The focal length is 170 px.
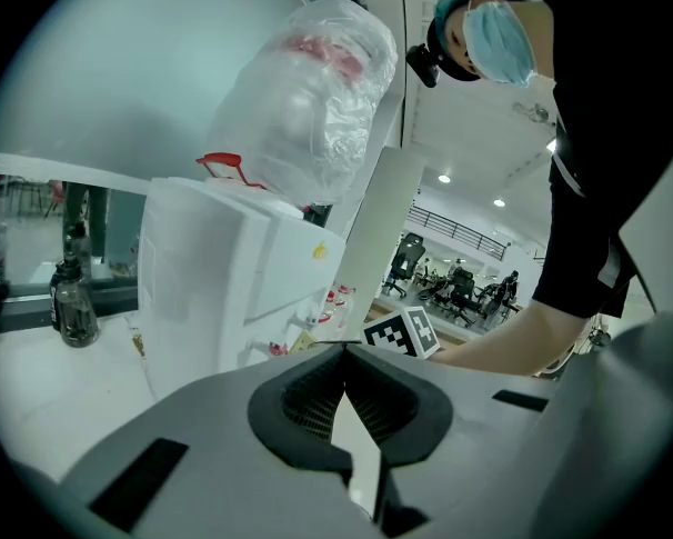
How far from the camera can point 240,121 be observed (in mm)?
159

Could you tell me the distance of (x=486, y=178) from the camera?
7.827ft

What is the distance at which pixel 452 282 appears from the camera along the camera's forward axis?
11.910 feet

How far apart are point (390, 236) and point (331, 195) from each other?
1335 millimetres

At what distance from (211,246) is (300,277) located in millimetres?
119

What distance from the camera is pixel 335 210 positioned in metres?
1.60

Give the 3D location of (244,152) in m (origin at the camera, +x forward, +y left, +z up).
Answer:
(0.181, 0.124, 0.154)

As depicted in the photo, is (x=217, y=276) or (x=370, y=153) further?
(x=370, y=153)

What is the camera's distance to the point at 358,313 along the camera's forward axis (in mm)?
1604

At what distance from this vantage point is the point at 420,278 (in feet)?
14.85

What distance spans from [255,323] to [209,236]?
0.329ft

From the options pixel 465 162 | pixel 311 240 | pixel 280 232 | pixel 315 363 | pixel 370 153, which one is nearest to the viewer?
pixel 315 363

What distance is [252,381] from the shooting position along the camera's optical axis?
63mm

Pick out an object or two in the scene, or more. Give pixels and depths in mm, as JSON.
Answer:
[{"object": "dispenser", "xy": [210, 271], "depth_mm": 108}]

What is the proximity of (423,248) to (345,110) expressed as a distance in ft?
11.93

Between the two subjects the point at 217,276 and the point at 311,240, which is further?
the point at 311,240

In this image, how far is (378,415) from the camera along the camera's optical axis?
7.4cm

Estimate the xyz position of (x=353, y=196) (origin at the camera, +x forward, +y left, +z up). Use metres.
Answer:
(1.548, -0.166, 0.718)
